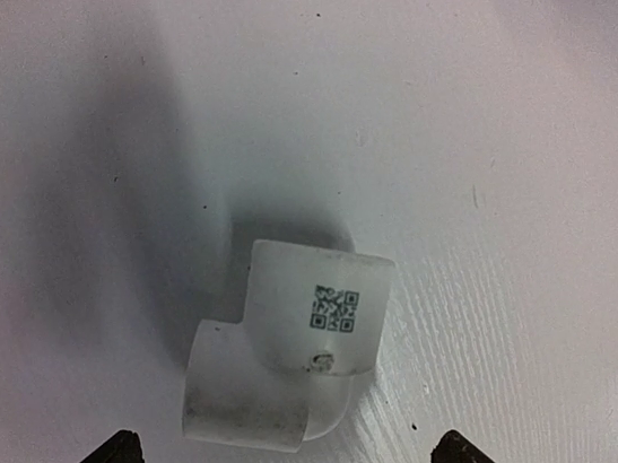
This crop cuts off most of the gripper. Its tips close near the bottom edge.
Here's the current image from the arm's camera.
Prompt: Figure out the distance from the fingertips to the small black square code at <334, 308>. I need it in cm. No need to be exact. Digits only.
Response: 4

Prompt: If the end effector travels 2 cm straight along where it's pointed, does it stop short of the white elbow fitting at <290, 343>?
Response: No

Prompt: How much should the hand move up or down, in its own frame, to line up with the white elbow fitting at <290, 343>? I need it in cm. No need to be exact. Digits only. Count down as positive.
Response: -3

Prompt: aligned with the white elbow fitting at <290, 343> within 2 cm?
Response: No

